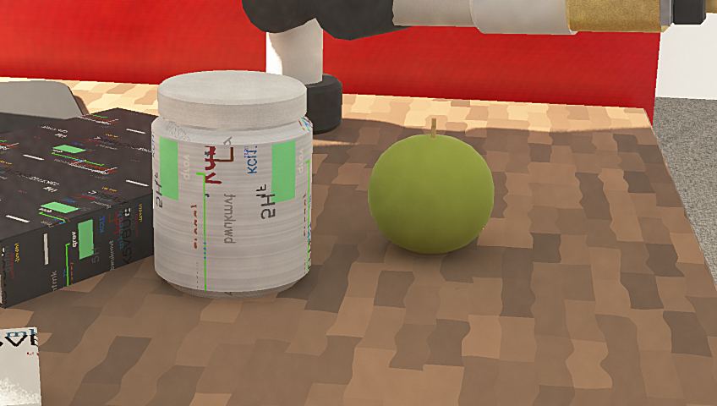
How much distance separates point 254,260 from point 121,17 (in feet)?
1.80

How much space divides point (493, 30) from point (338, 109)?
0.20m

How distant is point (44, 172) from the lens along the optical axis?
0.72 meters

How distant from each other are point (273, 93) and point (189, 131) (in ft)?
0.14

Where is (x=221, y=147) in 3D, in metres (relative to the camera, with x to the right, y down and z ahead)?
(-0.063, -0.025, 0.609)

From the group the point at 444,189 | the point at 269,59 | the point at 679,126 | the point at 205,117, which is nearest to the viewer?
the point at 205,117

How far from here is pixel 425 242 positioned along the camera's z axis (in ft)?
2.25

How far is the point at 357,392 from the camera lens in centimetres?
54.1

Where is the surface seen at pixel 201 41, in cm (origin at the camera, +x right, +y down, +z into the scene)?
(-13.2, -13.6, 112.0)

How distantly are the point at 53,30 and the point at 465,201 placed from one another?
0.57m

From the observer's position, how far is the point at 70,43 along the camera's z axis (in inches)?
44.62

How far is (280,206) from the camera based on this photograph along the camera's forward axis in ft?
2.06

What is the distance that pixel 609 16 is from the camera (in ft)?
2.42

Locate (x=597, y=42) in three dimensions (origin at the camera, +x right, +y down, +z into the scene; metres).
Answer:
(0.195, -0.131, 1.081)

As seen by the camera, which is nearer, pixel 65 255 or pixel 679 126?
pixel 65 255

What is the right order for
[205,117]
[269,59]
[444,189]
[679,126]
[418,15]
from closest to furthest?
[205,117] < [444,189] < [418,15] < [269,59] < [679,126]

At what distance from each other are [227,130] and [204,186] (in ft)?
0.09

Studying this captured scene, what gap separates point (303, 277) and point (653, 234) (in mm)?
211

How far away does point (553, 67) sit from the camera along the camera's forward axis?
1091mm

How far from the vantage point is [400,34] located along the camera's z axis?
109.8cm

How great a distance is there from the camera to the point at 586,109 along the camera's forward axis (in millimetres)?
1052

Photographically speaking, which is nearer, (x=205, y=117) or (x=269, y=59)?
(x=205, y=117)

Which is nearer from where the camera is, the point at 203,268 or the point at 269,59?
the point at 203,268
